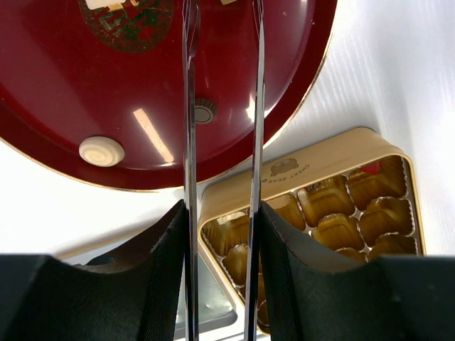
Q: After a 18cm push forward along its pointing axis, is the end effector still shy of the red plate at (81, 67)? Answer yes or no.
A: No
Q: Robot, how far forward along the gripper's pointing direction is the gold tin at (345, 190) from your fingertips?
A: 5.8cm
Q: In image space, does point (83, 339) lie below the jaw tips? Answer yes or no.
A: Yes
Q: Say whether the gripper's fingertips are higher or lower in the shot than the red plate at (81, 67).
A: Lower
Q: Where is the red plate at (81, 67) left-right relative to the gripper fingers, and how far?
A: 11.5cm to the left
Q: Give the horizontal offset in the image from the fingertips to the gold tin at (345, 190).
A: 10.4cm to the right
